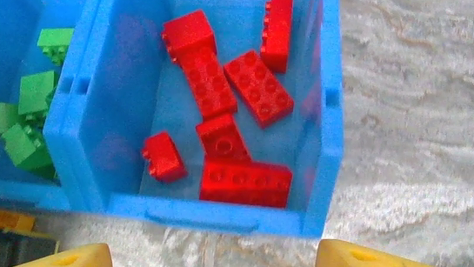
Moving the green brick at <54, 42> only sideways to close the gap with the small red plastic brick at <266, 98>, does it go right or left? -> Right
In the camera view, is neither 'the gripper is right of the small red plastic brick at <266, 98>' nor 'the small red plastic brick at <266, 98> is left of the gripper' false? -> No
